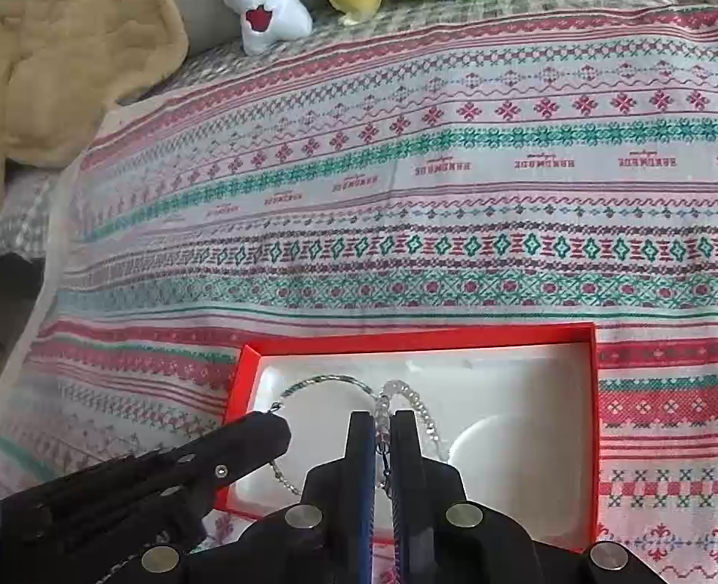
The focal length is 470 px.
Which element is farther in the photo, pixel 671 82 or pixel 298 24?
pixel 298 24

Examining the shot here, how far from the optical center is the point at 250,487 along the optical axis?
22.1cm

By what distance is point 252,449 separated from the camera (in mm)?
170

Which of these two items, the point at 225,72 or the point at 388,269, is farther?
the point at 225,72

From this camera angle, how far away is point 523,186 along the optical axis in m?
0.283

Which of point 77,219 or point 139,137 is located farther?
point 77,219

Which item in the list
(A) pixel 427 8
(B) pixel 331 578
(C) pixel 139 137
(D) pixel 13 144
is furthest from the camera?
(D) pixel 13 144

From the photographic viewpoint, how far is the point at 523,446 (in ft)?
0.587

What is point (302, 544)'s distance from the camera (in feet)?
0.237

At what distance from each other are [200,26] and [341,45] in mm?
367

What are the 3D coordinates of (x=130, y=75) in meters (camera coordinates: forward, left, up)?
(0.636, 0.377, 0.354)

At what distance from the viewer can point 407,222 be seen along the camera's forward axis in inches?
11.79

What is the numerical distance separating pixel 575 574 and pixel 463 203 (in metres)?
0.258

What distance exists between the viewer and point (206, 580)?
0.064m

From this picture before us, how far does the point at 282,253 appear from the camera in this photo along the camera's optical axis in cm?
33.4

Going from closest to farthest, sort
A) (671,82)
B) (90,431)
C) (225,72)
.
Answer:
(671,82) → (90,431) → (225,72)

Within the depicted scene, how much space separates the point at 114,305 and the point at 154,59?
1.535ft

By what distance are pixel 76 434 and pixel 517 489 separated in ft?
1.104

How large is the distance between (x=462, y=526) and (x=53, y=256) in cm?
79.2

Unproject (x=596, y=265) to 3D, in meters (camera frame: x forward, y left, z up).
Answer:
(0.238, -0.133, 0.015)

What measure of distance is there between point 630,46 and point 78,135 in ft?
2.971

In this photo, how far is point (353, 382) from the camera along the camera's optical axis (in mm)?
228

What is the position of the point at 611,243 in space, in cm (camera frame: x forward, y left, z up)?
(24.3, -14.7, 2.9)
